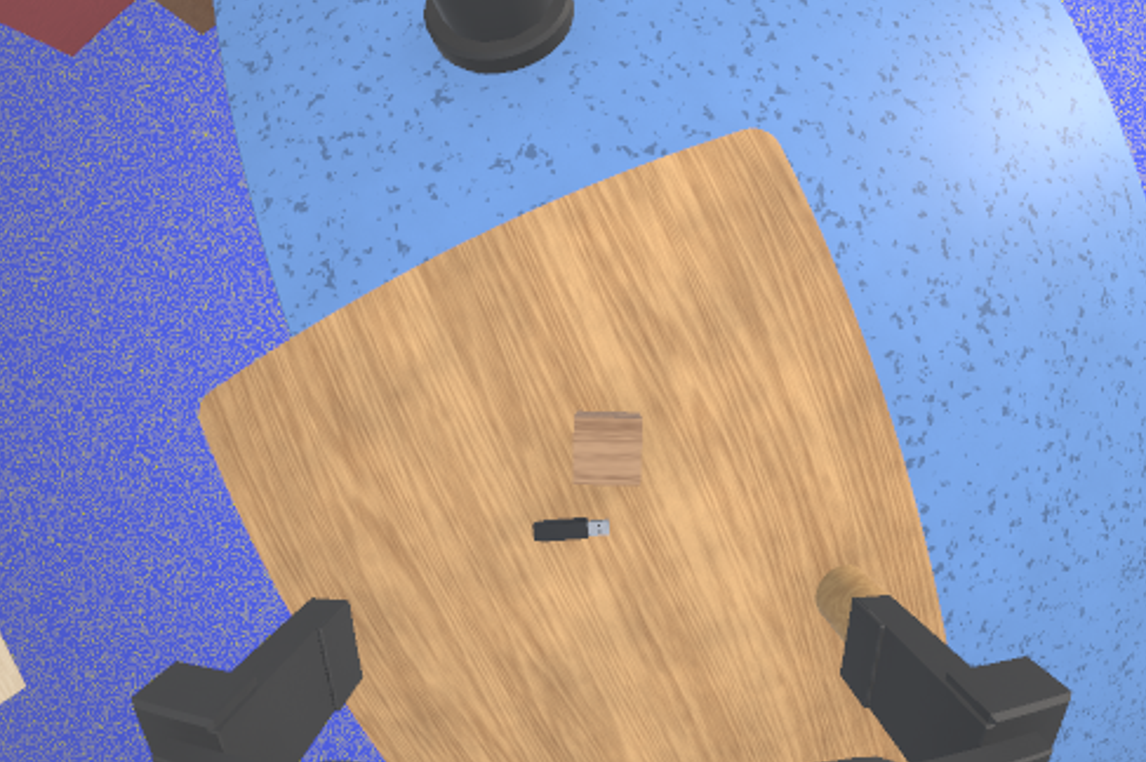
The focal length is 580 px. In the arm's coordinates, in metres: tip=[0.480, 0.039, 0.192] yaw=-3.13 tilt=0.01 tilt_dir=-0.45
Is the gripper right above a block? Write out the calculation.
Block: pixel (608, 448)
Going straight down, the gripper lands at: (603, 476)
Offset right in the picture ~ 0.002 m
Offset up in the picture ~ 0.015 m
Picture right, in the arm's axes = (cos(yaw), sin(yaw)) = (cos(-3.13), sin(-3.13)) = (-1.000, -0.012)
Picture up, in the arm's axes = (-sin(yaw), cos(yaw)) = (0.012, -1.000)
Move = offset right * picture right + offset up * picture up = 0.002 * (-1.000, -0.012) + 0.015 * (0.012, -1.000) = (-0.002, -0.015) m
Target = tip + move = (0.480, 0.039) + (-0.002, -0.015) = (0.478, 0.024) m
Distance to move = sqrt((-0.002)**2 + (-0.015)**2) = 0.015 m
Lined up (within 0.02 m)? 0.015 < 0.02, so yes
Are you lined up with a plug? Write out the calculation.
Plug: pixel (570, 530)
Going straight down, the gripper lands at: (603, 476)
Offset right in the picture ~ -0.019 m
Offset up in the picture ~ -0.036 m
Picture right, in the arm's axes = (cos(yaw), sin(yaw)) = (cos(-3.13), sin(-3.13)) = (-1.000, -0.012)
Picture up, in the arm's axes = (-sin(yaw), cos(yaw)) = (0.012, -1.000)
Move = offset right * picture right + offset up * picture up = -0.019 * (-1.000, -0.012) + (-0.036) * (0.012, -1.000) = (0.019, 0.036) m
Target = tip + move = (0.480, 0.039) + (0.019, 0.036) = (0.499, 0.075) m
Distance to move = sqrt(0.019**2 + 0.036**2) = 0.041 m
Lined up (within 0.02 m)? 0.041 >= 0.02, so no
